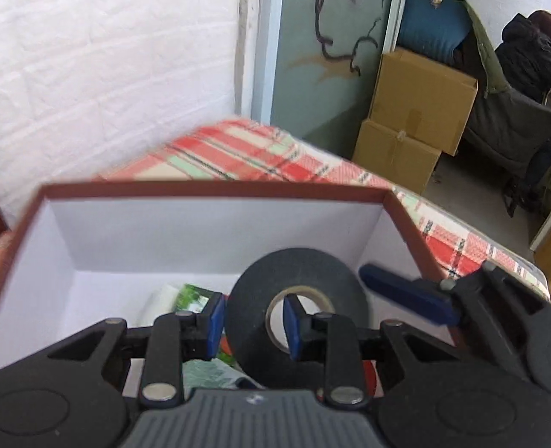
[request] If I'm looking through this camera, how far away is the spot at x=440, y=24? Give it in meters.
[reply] 1.027 meters
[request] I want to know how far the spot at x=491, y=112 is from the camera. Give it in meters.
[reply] 1.102 meters
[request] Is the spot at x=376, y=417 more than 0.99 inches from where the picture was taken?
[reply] yep
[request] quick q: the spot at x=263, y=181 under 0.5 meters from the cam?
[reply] yep
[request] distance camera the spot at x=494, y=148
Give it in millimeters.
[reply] 1202 millimeters
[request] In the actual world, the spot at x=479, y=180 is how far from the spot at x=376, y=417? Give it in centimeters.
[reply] 192.3 centimeters
